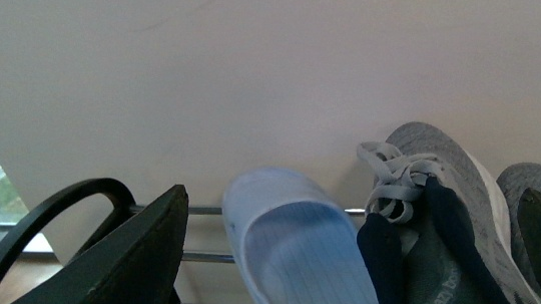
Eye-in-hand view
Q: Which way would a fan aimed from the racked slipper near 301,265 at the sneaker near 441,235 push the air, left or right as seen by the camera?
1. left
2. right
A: 2
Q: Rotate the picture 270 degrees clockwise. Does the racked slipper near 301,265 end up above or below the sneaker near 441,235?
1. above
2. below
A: 2
